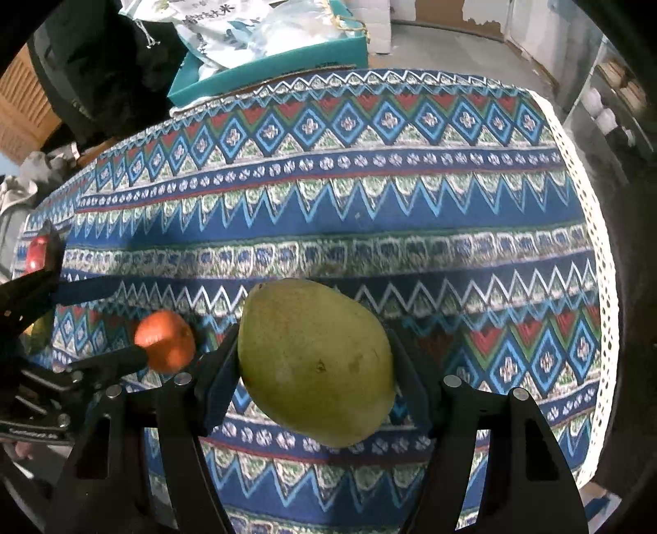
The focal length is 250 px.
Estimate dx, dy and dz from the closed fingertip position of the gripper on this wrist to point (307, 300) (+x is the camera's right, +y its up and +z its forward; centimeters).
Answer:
(-0.5, 2.4, -3.7)

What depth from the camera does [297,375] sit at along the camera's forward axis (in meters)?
0.078

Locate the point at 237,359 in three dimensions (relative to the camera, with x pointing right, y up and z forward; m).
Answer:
(-0.032, -0.038, 0.094)

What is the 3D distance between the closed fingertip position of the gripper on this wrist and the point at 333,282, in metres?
0.048

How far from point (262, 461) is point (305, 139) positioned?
25.0 centimetres

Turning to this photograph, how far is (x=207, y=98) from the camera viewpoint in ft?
1.092

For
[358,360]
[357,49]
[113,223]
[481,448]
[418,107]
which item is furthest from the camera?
[357,49]

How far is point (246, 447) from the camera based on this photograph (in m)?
0.133

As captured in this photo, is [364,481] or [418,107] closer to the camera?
[364,481]

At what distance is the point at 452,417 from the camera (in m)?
0.055

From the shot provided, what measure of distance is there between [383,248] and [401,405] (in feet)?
0.341

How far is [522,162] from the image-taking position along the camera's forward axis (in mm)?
148

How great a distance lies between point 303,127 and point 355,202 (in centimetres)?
8.9

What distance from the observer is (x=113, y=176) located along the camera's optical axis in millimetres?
238

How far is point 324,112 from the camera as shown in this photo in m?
0.198

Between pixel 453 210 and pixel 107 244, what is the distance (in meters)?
0.342

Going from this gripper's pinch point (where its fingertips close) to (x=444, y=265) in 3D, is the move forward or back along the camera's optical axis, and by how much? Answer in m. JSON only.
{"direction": "forward", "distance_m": 0.024}

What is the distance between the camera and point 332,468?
0.122 m

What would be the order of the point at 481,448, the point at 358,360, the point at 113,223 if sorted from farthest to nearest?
the point at 113,223 → the point at 481,448 → the point at 358,360

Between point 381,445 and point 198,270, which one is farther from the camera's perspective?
point 198,270

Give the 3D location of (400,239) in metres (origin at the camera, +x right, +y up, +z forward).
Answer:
(0.057, 0.018, 0.167)

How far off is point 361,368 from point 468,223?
0.446 feet

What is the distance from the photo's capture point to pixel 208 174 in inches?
8.41

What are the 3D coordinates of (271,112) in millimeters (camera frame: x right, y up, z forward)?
(-44, 144, 204)

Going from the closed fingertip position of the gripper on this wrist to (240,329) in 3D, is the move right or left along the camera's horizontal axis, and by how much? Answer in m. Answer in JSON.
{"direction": "left", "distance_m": 0.032}

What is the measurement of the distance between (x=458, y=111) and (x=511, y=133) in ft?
0.180
